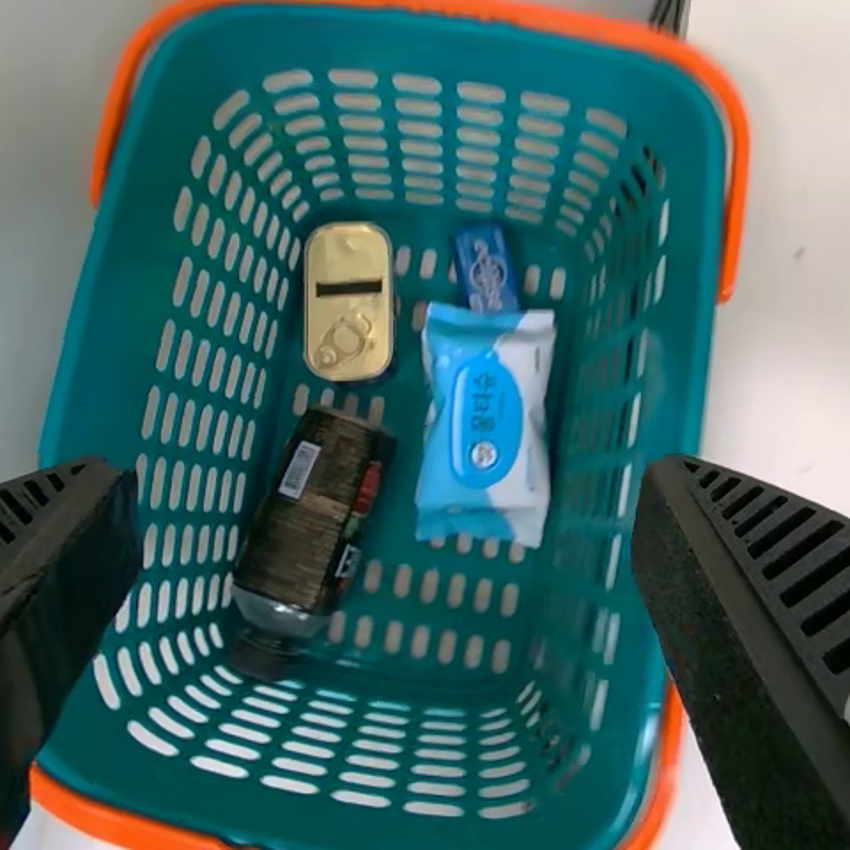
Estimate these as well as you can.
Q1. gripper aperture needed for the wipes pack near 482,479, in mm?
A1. 70 mm, roughly.

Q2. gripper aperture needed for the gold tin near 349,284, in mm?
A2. 55 mm, roughly.

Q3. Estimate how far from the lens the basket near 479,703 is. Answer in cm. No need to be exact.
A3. 43 cm or so.

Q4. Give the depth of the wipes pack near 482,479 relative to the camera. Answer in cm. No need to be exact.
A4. Depth: 42 cm.

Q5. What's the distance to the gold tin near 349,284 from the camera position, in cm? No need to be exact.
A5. 44 cm, roughly.

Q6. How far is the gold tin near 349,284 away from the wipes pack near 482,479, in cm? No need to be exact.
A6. I'd say 15 cm.

